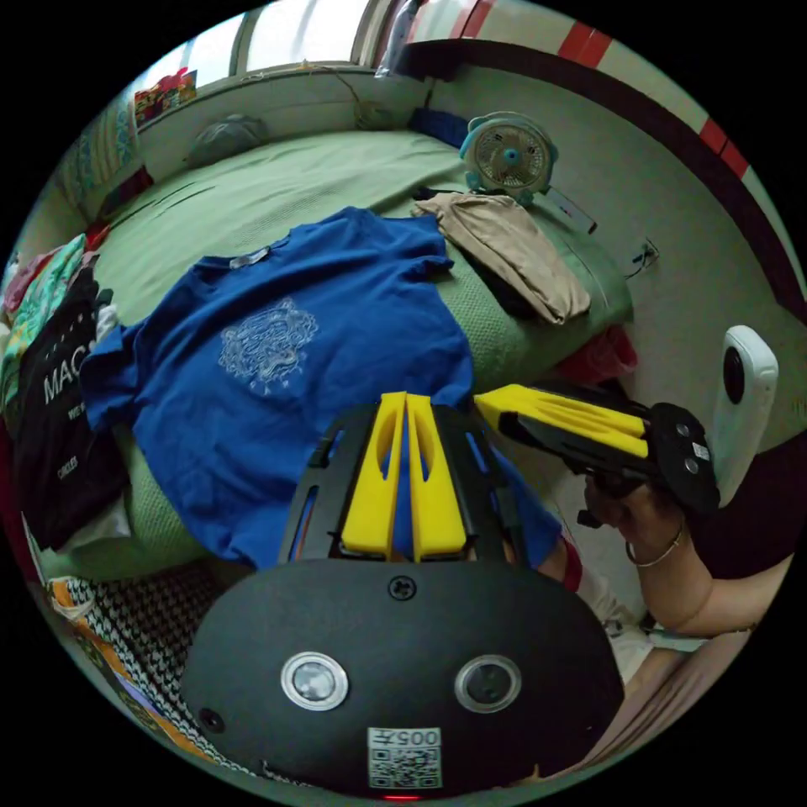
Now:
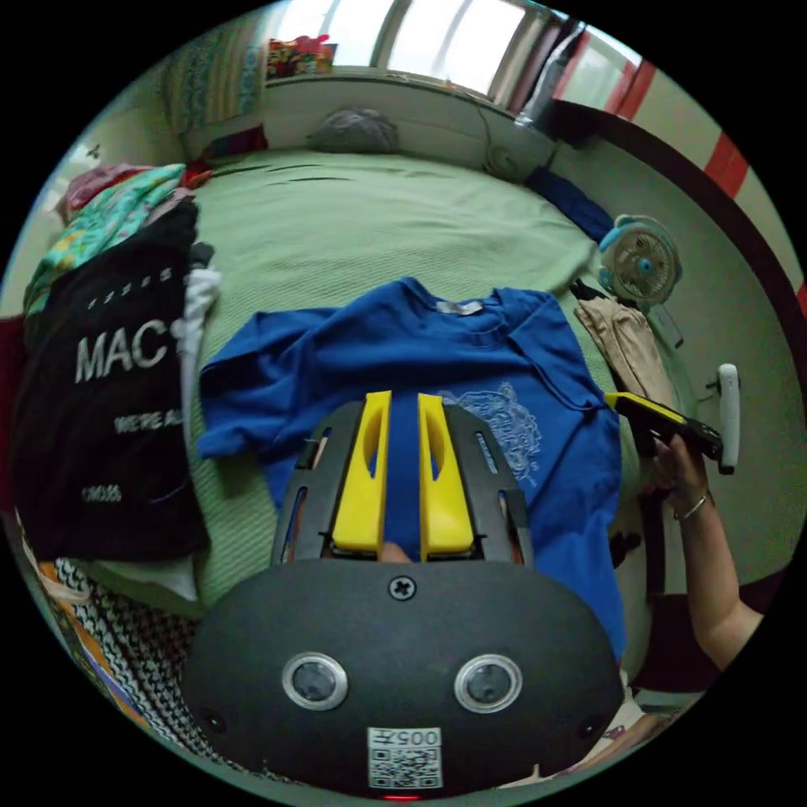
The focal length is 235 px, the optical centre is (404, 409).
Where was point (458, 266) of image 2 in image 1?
[285, 220]
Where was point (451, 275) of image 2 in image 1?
[277, 229]
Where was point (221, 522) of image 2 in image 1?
[131, 464]
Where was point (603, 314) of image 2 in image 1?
[440, 204]
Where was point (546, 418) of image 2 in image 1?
[356, 304]
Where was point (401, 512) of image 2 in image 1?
[223, 410]
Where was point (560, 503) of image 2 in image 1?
[380, 374]
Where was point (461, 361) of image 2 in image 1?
[262, 287]
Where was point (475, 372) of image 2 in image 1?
[279, 292]
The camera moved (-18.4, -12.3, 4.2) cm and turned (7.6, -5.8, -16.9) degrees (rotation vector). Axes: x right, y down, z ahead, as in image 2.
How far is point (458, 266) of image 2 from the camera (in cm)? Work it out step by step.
In image 1: (285, 220)
Lens distortion: too large to triangulate
Depth by eye ≈ 37.0 cm
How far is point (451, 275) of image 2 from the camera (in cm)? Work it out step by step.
In image 1: (277, 229)
Lens distortion: too large to triangulate
Depth by eye ≈ 35.5 cm
